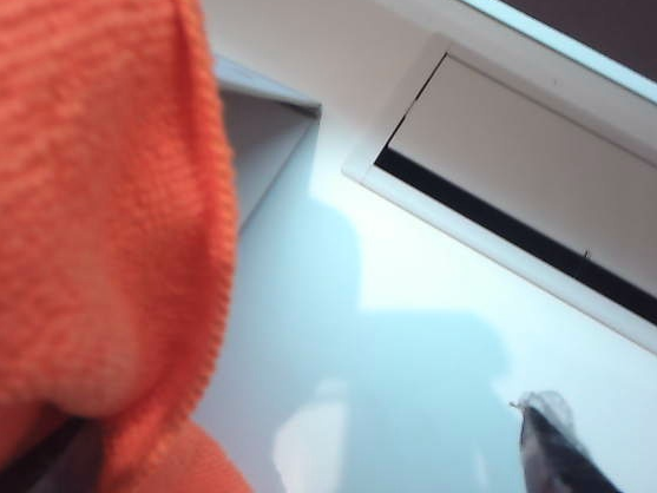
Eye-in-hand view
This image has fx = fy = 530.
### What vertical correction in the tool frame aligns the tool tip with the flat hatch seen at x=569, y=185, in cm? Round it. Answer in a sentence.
Move the gripper 7 centimeters down.

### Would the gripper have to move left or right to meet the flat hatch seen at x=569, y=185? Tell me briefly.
Confirmed: right.

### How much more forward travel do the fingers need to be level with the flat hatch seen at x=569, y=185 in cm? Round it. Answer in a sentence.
The flat hatch seen at x=569, y=185 is 21 centimeters ahead.

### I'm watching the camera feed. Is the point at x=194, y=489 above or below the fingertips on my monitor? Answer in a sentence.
In the image, the point at x=194, y=489 is below the fingertips.

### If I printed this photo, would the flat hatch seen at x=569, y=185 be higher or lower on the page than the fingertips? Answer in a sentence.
In the photo, the flat hatch seen at x=569, y=185 appears higher than the fingertips.

